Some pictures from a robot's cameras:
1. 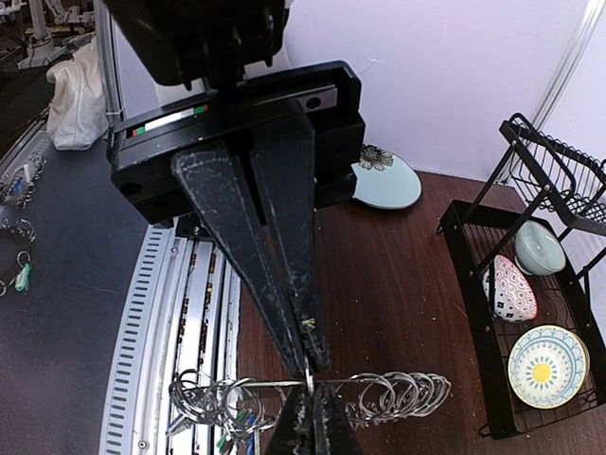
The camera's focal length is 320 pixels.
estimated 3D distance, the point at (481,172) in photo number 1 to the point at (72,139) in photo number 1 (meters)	1.006
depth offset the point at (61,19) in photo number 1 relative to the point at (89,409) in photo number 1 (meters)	0.441
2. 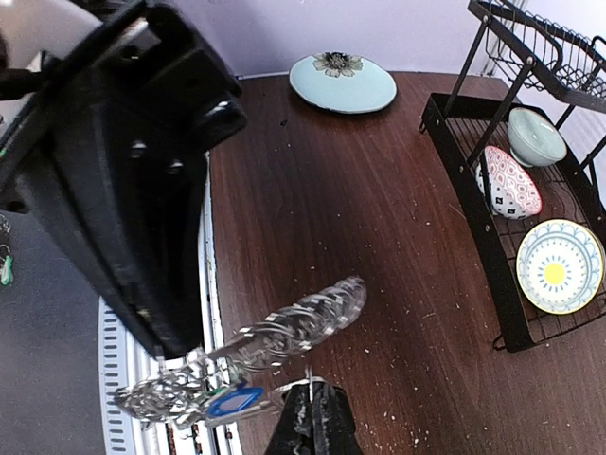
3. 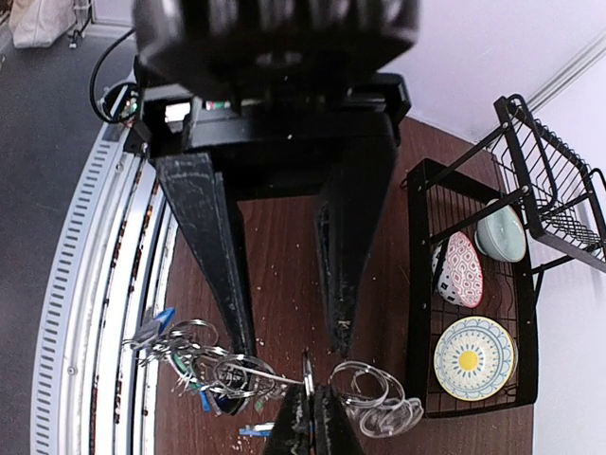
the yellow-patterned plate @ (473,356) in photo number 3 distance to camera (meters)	0.420
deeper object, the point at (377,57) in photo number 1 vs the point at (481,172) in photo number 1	point at (481,172) in photo number 1
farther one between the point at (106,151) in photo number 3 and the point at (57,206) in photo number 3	point at (106,151) in photo number 3
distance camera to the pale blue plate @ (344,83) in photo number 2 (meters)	0.559
